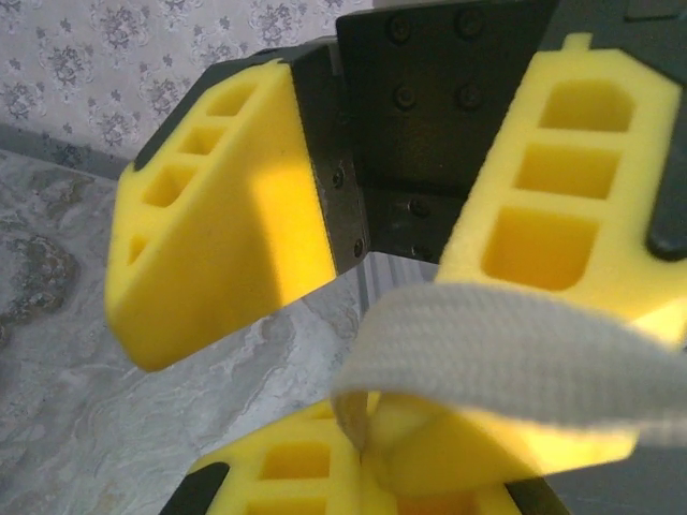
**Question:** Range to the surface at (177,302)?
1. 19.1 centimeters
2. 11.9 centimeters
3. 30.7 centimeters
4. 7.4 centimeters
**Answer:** 4

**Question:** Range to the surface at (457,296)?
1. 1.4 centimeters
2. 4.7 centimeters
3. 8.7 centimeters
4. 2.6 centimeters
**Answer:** 2

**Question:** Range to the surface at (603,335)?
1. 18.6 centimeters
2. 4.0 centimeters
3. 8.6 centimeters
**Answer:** 2

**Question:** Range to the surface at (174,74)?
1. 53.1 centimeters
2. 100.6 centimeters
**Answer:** 1

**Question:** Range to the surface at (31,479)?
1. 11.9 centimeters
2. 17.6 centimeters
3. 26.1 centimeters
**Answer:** 3

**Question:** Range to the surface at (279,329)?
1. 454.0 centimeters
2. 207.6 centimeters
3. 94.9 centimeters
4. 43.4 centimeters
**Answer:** 4

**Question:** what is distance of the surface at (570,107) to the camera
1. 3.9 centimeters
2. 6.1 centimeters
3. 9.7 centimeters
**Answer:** 2

